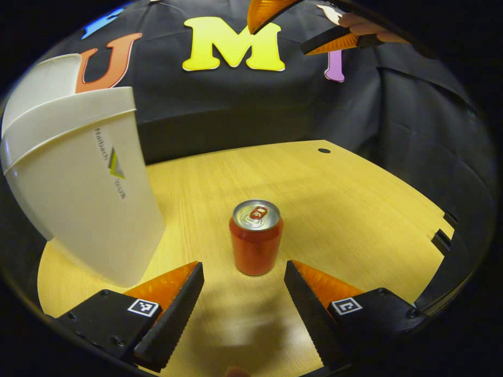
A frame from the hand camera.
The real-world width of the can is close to 51 mm.
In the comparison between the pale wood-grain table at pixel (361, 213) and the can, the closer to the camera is the can.
